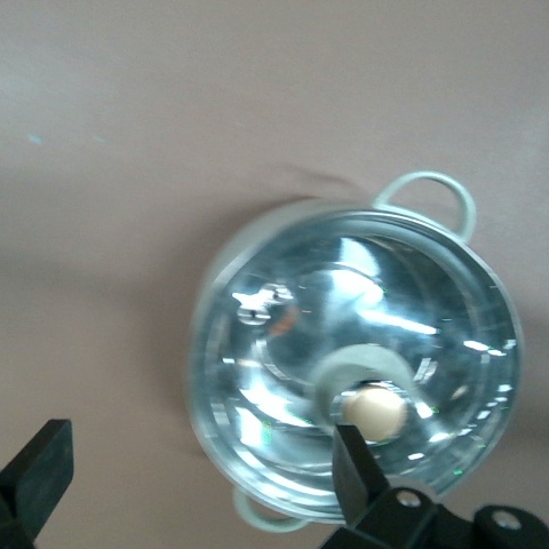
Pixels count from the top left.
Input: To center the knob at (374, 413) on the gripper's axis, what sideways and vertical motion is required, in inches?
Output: right: 3.8 in, down: 1.0 in
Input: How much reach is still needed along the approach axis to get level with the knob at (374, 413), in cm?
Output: around 9.7 cm
